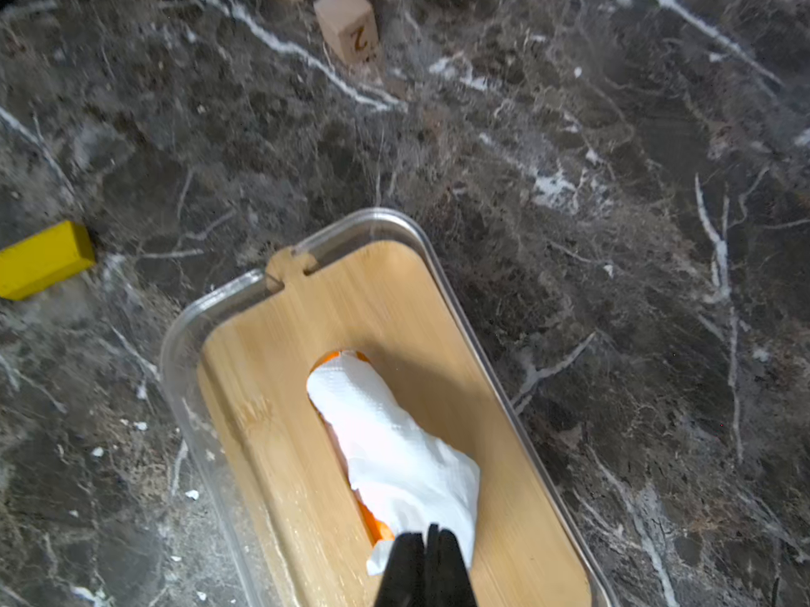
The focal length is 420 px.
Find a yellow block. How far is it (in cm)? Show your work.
Location: (52, 256)
Edge pixels: (30, 237), (52, 284)
Span in the image = sqrt((52 - 30)**2 + (284 - 237)**2) = 52 px
Real span ~ 3.3 cm
Depth = focal length * real span / span in the image = 420 * 3.3 / 52 = 26.7 cm
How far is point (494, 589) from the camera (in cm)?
16.0
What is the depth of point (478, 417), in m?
0.173
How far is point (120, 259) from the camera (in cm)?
29.1
